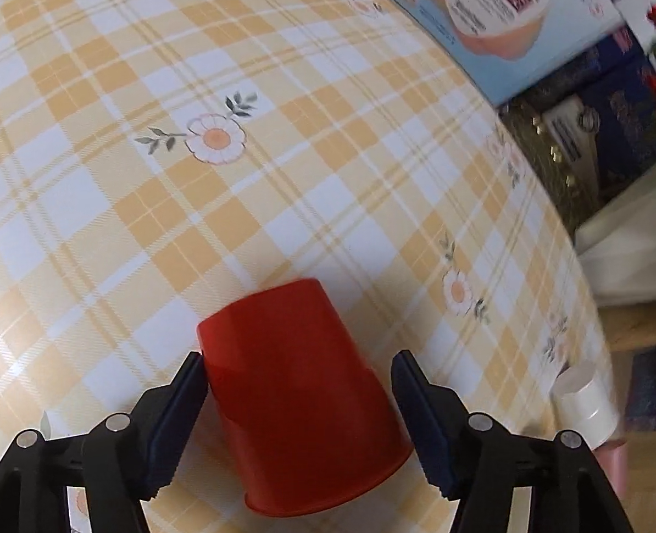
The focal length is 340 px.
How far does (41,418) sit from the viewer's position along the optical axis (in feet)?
0.284

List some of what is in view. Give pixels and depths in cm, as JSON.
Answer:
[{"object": "red cup", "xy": [301, 392], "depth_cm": 8.9}, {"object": "checked tablecloth", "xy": [81, 166], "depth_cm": 11.6}]

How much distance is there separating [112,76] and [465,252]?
0.240 meters

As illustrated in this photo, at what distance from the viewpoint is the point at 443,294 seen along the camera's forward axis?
0.198 metres

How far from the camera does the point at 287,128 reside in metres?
0.172

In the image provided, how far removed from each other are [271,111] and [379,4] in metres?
0.224

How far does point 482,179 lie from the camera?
0.835 ft

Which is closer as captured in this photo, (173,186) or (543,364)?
(173,186)

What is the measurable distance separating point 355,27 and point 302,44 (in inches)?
2.87

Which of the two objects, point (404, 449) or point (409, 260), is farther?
point (409, 260)

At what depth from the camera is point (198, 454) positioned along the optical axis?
0.378 feet

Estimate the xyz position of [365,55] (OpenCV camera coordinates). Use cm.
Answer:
(3.2, -16.3, 22.5)

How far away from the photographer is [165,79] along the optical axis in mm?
143

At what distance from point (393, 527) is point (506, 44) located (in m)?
0.479

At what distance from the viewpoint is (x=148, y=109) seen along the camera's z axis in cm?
13.6

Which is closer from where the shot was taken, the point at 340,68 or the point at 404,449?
the point at 404,449

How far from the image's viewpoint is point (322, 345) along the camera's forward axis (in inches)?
3.85

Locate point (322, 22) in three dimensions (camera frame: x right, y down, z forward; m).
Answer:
(0.000, -0.190, 0.214)
